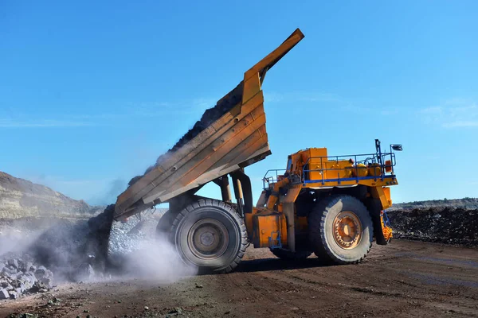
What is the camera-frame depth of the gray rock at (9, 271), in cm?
1010.9
